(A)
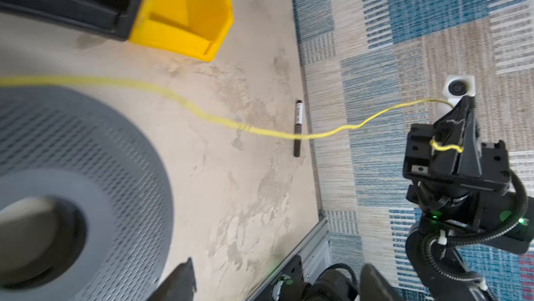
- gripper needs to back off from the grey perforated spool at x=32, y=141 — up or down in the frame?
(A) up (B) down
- B
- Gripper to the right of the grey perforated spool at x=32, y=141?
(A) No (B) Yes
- B
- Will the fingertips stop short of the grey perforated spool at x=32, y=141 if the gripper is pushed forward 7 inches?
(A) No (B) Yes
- A
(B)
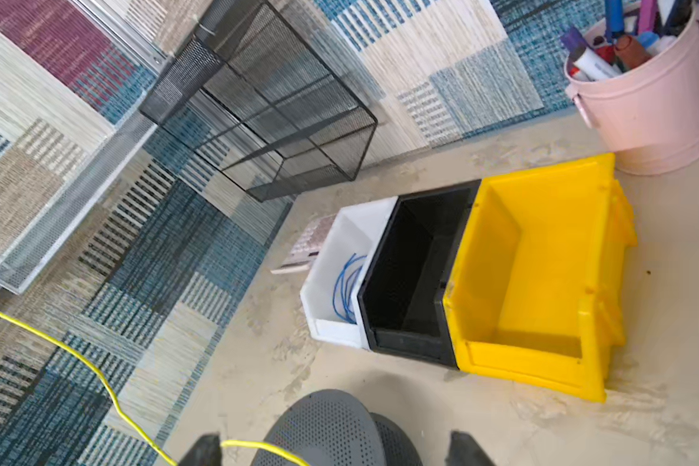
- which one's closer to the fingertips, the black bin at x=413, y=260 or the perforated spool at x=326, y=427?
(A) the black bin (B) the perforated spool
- B
